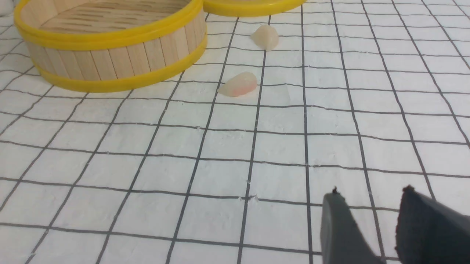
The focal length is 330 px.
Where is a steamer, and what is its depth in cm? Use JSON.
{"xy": [109, 62], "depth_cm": 35.9}
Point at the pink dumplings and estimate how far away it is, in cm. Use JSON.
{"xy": [238, 84], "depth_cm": 37.5}
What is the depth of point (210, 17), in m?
0.513
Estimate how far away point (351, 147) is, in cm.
29.8
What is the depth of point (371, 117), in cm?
32.4
